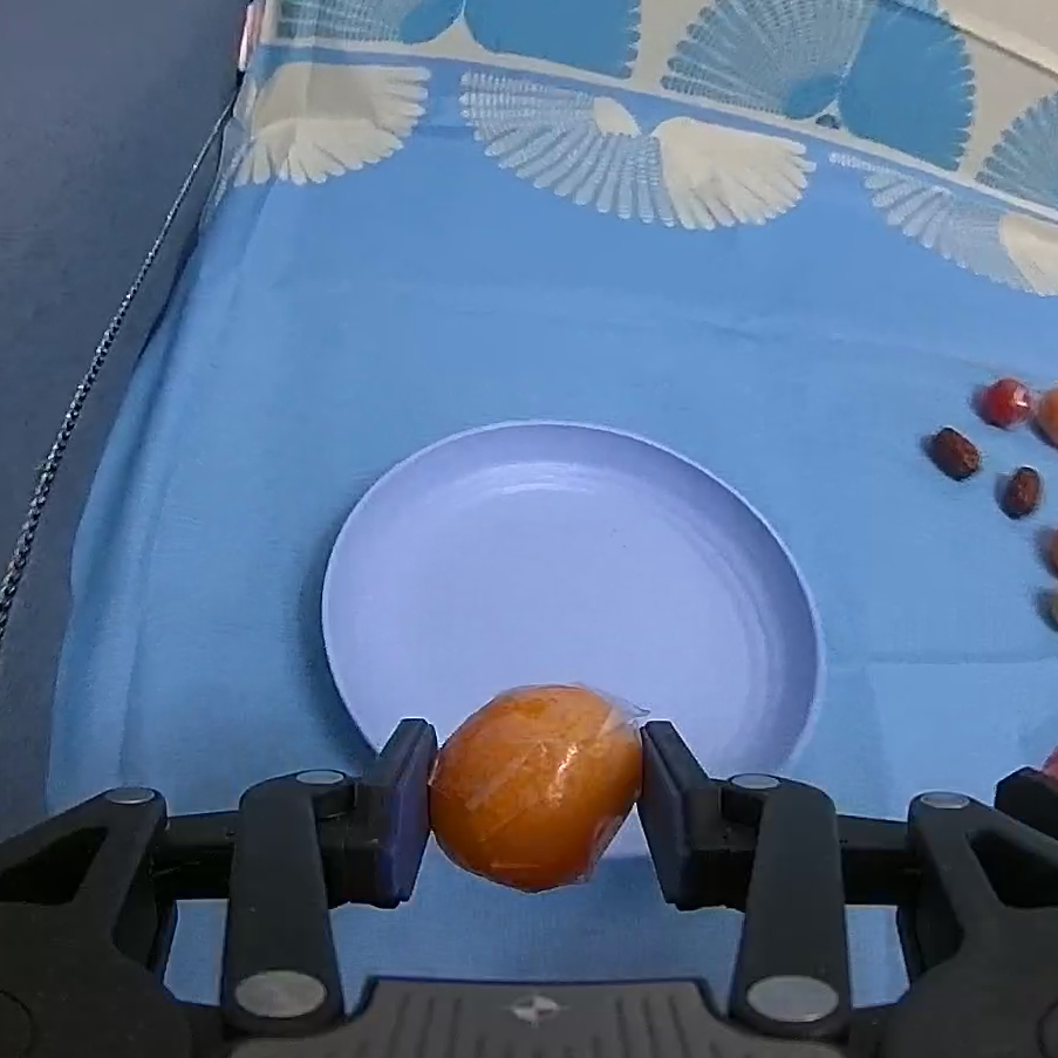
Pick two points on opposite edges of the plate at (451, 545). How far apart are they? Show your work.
Actual span ≈ 20.0 cm
Edge pixels: (326, 570), (815, 611)
Span in the image = √((815 − 326)² + (611 − 570)²) = 491 px
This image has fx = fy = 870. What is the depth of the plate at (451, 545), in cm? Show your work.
Distance from the camera = focal length × actual span / span in the image = 870 × 20.0 / 491 = 35.4 cm
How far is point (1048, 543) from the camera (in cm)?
43.2
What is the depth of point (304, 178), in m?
0.527
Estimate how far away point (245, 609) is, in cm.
32.9
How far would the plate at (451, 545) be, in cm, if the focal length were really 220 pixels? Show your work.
Distance from the camera = focal length × actual span / span in the image = 220 × 20.0 / 491 = 9.0 cm
